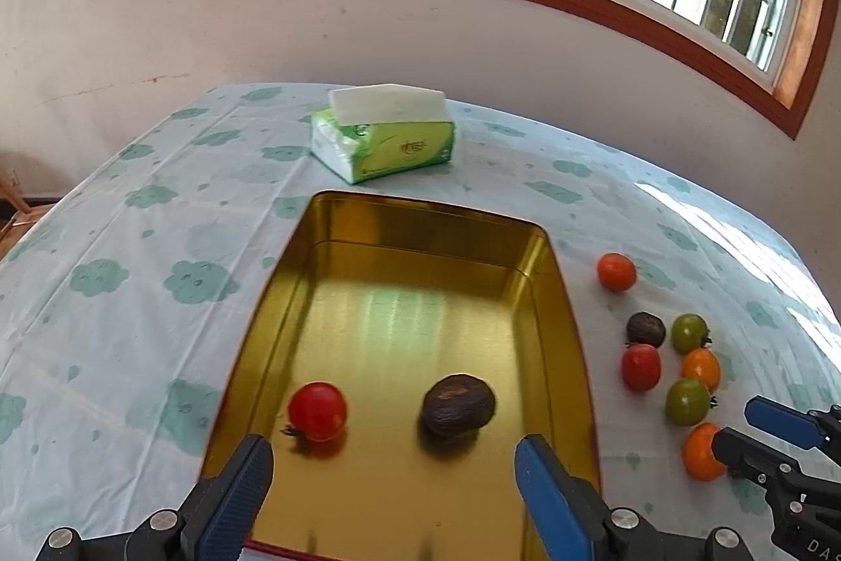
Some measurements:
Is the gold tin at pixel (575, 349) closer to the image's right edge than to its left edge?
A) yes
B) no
A)
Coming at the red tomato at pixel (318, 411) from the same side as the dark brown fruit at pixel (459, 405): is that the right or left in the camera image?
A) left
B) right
B)
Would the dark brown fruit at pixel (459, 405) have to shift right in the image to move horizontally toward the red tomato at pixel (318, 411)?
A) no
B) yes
A)
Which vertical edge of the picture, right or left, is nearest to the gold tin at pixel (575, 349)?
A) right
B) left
A)
